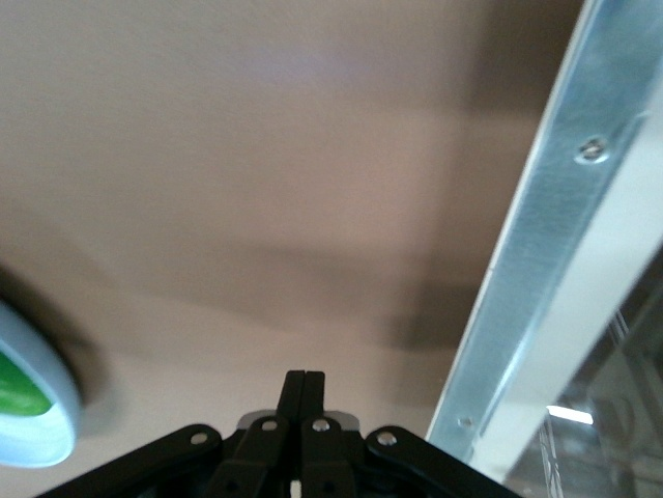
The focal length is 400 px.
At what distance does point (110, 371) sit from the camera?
0.883ft

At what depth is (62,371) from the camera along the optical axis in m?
0.253

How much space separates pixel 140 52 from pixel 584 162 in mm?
151

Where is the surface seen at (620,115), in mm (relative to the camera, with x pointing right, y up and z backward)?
(71, 34, -99)

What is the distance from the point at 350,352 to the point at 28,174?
0.586 feet

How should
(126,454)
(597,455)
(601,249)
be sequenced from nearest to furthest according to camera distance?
(126,454)
(601,249)
(597,455)

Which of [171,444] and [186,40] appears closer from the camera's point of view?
[171,444]

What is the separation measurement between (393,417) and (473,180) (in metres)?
0.157

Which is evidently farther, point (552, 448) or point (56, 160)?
point (552, 448)

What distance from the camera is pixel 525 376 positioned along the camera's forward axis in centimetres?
15.7

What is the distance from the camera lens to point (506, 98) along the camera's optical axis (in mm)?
129

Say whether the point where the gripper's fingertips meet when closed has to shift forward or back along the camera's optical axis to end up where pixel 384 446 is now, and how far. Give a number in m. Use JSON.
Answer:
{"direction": "back", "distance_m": 0.056}

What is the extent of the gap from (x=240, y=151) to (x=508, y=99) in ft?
0.324

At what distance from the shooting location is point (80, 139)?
16.9 centimetres

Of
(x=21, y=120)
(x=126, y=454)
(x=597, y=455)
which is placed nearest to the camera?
(x=126, y=454)

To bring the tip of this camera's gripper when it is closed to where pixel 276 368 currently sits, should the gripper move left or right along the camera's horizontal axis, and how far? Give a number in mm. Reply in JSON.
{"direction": "left", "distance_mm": 25}

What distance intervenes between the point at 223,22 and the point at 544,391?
0.600 ft

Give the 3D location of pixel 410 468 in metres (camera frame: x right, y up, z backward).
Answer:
(0.017, -0.050, -0.090)

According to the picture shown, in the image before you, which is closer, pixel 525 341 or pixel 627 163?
pixel 627 163

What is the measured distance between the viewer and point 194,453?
0.096m

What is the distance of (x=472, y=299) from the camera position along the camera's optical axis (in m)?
0.177

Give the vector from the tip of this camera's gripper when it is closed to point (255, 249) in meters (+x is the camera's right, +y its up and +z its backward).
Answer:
(-0.028, 0.053, -0.030)

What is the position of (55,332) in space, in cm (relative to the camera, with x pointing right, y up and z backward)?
(-18.1, -5.4, -25.5)

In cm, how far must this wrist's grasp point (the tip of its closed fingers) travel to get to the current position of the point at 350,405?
9.5

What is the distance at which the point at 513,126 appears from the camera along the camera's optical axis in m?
0.133

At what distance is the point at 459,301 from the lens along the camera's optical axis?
0.179 metres

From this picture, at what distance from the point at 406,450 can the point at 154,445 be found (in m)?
0.062
